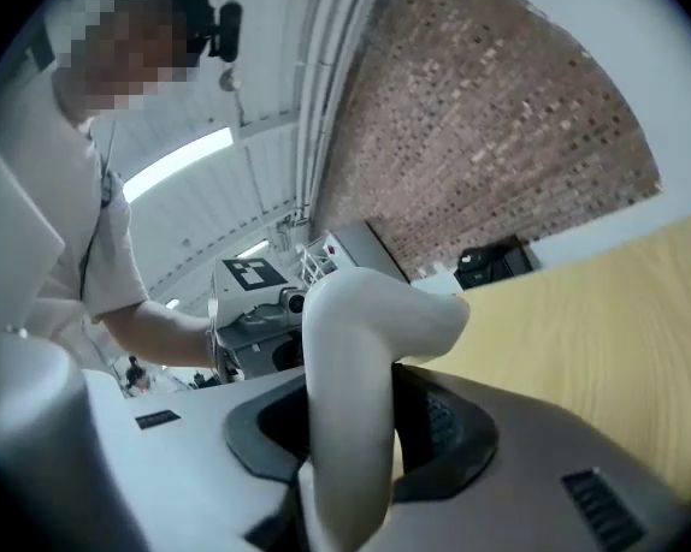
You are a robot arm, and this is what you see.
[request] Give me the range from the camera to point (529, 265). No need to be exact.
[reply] About 1.0 meters from the camera.
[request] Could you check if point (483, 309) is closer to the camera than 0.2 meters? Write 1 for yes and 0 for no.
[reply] 0
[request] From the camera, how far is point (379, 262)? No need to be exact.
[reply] That's 2.5 meters.
